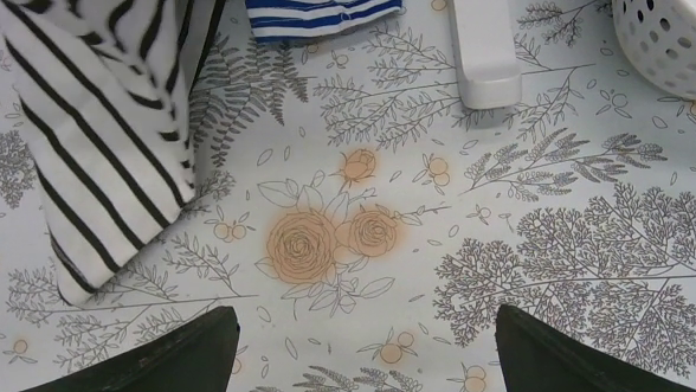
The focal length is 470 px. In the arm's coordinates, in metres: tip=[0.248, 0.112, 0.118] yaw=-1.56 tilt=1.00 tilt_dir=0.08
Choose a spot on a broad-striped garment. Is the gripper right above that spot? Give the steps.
Broad-striped garment: pixel (291, 4)
Going straight down, the gripper lands at: (389, 316)
Error right in the image ≈ -0.052 m
Error up in the image ≈ 0.175 m
Image right, in the arm's axes = (cos(yaw), sin(yaw)) = (cos(-1.56), sin(-1.56)) = (0.011, -1.000)
Image up, in the arm's axes = (-sin(yaw), cos(yaw)) = (1.000, 0.011)
Move = error right · image right + error up · image up = -0.052 · (0.011, -1.000) + 0.175 · (1.000, 0.011) = (0.174, 0.054) m
Goal = tip + move = (0.248, 0.112) + (0.174, 0.054) = (0.422, 0.166) m
Length of the move = √(0.174² + 0.054²) = 0.182 m
Lined up (within 0.02 m)? 0.182 ≥ 0.02, so no
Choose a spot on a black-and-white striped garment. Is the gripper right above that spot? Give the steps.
Black-and-white striped garment: pixel (110, 194)
Going straight down, the gripper lands at: (389, 316)
Error right in the image ≈ -0.155 m
Error up in the image ≈ 0.068 m
Image right, in the arm's axes = (cos(yaw), sin(yaw)) = (cos(-1.56), sin(-1.56)) = (0.011, -1.000)
Image up, in the arm's axes = (-sin(yaw), cos(yaw)) = (1.000, 0.011)
Move = error right · image right + error up · image up = -0.155 · (0.011, -1.000) + 0.068 · (1.000, 0.011) = (0.066, 0.156) m
Goal = tip + move = (0.248, 0.112) + (0.066, 0.156) = (0.314, 0.268) m
Length of the move = √(0.066² + 0.156²) = 0.169 m
Lined up (within 0.02 m)? 0.169 ≥ 0.02, so no
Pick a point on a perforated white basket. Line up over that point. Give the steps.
Perforated white basket: pixel (683, 37)
Going straight down, the gripper lands at: (389, 316)
Error right in the image ≈ 0.128 m
Error up in the image ≈ 0.116 m
Image right, in the arm's axes = (cos(yaw), sin(yaw)) = (cos(-1.56), sin(-1.56)) = (0.011, -1.000)
Image up, in the arm's axes = (-sin(yaw), cos(yaw)) = (1.000, 0.011)
Move = error right · image right + error up · image up = 0.128 · (0.011, -1.000) + 0.116 · (1.000, 0.011) = (0.117, -0.127) m
Goal = tip + move = (0.248, 0.112) + (0.117, -0.127) = (0.365, -0.015) m
Length of the move = √(0.117² + (-0.127)²) = 0.173 m
Lined up before moving (within 0.02 m)? 0.173 ≥ 0.02, so no
